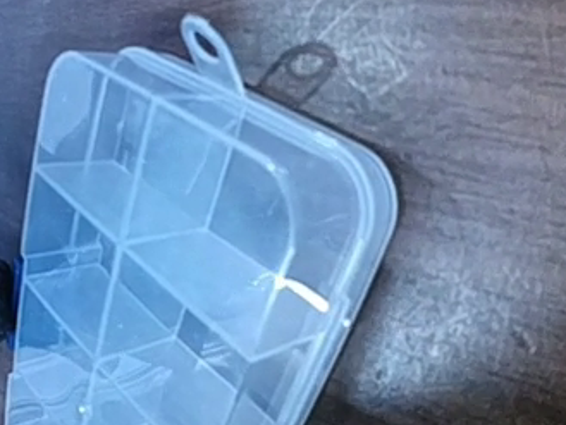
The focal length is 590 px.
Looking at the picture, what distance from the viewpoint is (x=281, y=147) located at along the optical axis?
9.0 cm

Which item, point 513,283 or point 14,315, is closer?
point 513,283

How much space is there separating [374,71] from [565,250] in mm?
37

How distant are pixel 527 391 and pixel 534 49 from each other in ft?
0.15

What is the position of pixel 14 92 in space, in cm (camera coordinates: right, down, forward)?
(-7.6, -3.4, 15.1)

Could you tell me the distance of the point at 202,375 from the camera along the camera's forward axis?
0.331ft

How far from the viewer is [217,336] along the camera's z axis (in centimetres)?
9.7

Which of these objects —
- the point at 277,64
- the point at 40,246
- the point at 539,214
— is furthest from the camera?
the point at 40,246

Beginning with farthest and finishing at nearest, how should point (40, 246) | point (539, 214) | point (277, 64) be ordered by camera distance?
point (40, 246) → point (277, 64) → point (539, 214)

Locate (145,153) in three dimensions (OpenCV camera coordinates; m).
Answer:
(-0.025, -0.011, 0.104)

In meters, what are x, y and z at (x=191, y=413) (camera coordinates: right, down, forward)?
(-0.016, 0.038, 0.103)

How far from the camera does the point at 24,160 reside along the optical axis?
15.0 centimetres

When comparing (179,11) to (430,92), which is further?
(179,11)

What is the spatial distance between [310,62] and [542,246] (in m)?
0.04

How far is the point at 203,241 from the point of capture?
3.87 inches

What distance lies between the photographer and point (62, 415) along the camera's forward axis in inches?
4.85

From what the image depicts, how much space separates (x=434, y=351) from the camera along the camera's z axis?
8.1 centimetres

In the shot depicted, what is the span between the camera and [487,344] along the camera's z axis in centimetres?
7.6

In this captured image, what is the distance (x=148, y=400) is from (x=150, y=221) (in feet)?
0.12

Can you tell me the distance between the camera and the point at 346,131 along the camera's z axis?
0.284ft

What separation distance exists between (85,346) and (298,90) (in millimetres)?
69

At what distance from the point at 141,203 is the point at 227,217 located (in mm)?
19

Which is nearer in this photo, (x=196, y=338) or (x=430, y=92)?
(x=430, y=92)
